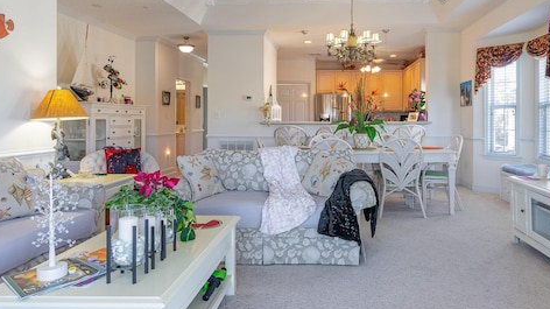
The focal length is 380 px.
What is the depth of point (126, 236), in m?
1.650
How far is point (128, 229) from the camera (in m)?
1.673
